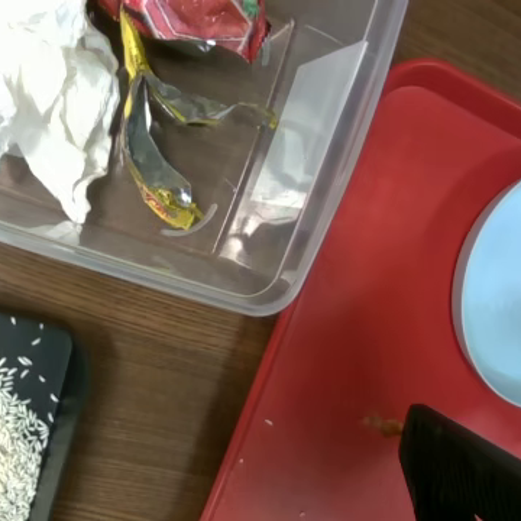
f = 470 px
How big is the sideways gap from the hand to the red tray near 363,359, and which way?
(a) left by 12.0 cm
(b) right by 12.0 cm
b
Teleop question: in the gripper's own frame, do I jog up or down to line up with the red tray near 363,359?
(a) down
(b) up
a
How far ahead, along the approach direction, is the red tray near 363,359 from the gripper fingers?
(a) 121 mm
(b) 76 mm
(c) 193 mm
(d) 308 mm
c
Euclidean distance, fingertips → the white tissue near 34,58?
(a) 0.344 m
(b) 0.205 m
b
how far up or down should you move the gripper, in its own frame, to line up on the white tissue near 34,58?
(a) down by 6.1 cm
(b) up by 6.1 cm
b
